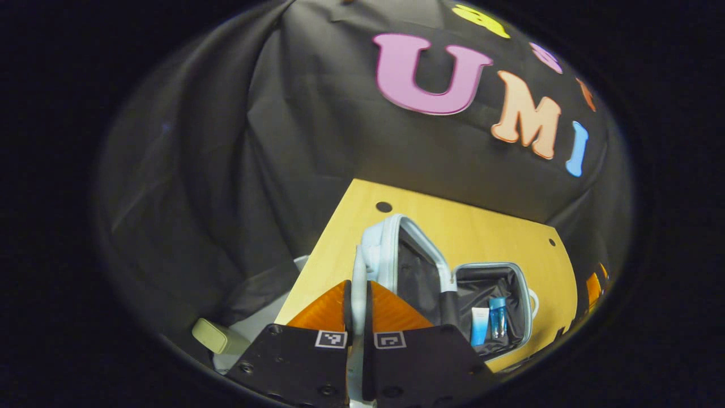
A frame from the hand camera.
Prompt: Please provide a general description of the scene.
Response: A wrist or hand-held camera with a fisheye view looks over a gripper towards a light wooden table. An open, pale blue case with a dark lining sits on the table and holds a couple of blue and white toiletry items. Black fabric hangs behind the table, decorated with large colourful letters.

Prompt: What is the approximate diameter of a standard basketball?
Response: A standard men's basketball is approximately 24 centimetres in diameter.

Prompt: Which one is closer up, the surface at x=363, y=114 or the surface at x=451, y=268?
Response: surface at x=451, y=268

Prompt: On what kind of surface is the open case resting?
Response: A light wooden tabletop.

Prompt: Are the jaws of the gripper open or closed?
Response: They appear closed or nearly closed.

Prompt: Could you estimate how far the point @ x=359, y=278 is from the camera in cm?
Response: 13.1

